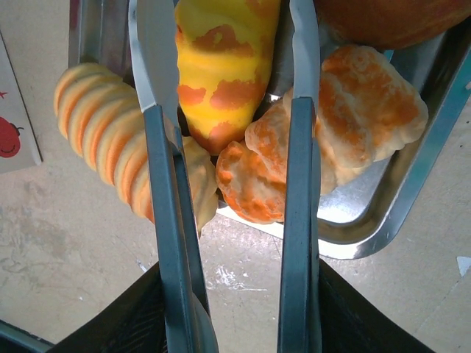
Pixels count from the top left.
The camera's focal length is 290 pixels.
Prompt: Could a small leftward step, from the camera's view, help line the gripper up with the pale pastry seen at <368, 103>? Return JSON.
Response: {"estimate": "no"}

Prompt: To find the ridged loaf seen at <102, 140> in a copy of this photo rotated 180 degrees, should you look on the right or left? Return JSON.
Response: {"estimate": "right"}

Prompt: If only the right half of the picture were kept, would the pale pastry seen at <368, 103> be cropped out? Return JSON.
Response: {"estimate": "no"}

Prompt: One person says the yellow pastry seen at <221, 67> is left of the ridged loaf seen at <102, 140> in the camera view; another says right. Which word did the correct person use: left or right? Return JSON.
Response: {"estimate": "right"}

